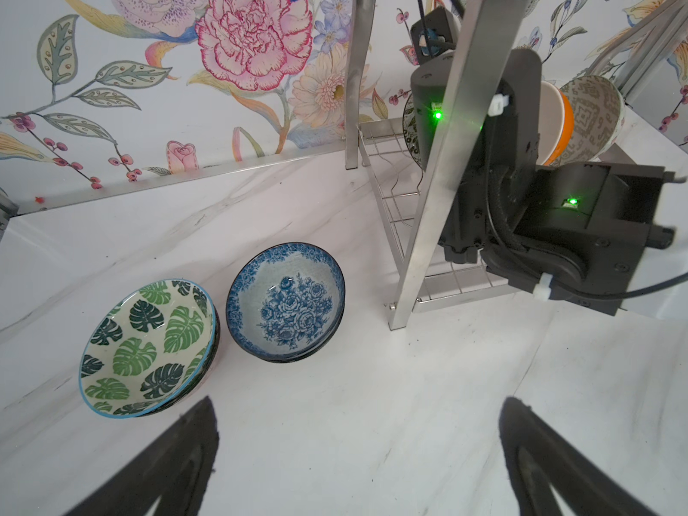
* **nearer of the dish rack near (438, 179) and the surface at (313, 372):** The dish rack near (438, 179).
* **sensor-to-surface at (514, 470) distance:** 8.6 cm.
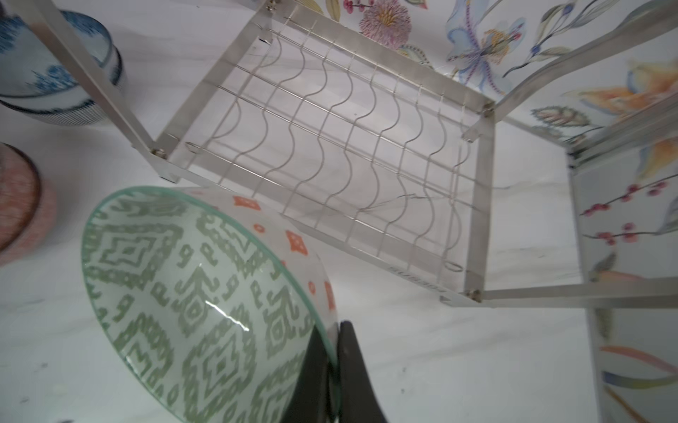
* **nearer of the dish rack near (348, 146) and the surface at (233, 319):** The surface at (233, 319).
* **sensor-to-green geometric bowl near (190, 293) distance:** 12.7 cm.
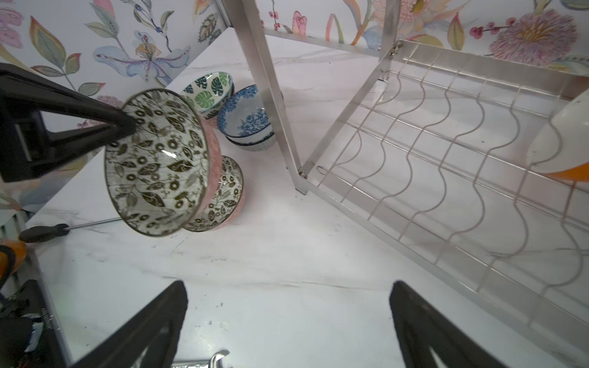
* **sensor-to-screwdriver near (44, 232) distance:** 38.9 cm.
